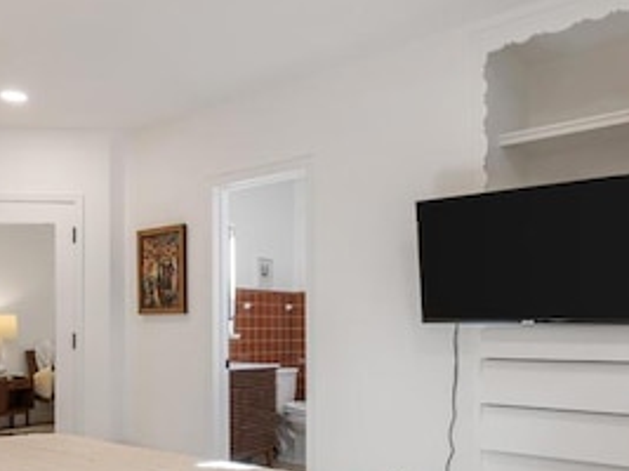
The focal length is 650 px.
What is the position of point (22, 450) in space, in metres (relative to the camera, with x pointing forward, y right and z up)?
(2.17, -1.04, -0.76)

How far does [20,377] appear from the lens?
14.7 feet

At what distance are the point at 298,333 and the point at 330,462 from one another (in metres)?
2.69

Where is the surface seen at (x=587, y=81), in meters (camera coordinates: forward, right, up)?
(3.34, 1.28, 0.70)

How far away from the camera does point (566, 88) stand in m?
3.40

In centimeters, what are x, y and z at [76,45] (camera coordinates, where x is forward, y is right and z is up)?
(330, -117, 90)

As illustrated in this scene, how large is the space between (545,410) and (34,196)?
11.7 ft

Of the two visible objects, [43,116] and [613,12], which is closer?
[613,12]

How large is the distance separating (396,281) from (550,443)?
3.36ft

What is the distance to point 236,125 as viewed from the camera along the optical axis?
13.3 ft

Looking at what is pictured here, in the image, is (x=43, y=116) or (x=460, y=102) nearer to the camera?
(x=460, y=102)

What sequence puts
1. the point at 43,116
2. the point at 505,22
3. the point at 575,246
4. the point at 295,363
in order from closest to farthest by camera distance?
the point at 575,246, the point at 505,22, the point at 43,116, the point at 295,363

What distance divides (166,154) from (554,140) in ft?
8.00

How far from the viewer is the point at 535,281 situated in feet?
8.96

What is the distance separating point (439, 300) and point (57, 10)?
6.87 ft

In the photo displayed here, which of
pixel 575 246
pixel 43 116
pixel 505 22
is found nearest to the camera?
pixel 575 246

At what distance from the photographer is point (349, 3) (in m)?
2.97

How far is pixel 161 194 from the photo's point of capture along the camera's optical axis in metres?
4.44

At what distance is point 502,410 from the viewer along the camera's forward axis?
2.87m

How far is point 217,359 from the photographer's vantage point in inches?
157

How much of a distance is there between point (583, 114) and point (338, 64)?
123 centimetres

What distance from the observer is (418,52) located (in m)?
3.34

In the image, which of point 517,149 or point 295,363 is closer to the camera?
point 517,149
